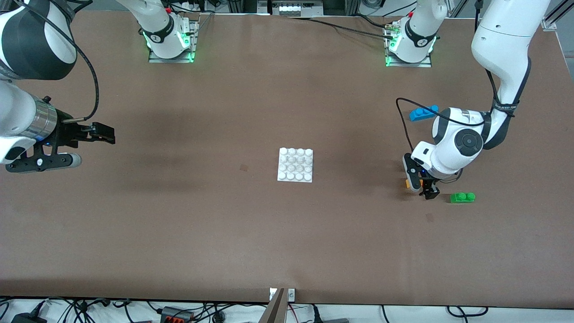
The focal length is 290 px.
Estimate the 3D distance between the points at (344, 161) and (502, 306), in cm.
69.8
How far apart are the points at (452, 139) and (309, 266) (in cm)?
59.5
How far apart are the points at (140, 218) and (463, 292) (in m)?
1.14
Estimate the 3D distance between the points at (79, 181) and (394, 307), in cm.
120.6
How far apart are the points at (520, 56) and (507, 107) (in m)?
0.14
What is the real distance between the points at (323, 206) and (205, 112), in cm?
60.1
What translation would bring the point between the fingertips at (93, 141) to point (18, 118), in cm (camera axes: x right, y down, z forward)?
3.8, -2.3, -24.5
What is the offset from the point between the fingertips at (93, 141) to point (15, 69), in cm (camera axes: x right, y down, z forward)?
6.4, -9.2, -27.9
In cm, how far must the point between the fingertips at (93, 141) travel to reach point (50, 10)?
34.4
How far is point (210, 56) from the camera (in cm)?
127.7
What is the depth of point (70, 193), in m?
1.08
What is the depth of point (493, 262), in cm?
99.9
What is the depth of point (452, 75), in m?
1.24
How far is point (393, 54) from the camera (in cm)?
127.5
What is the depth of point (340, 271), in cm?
99.3
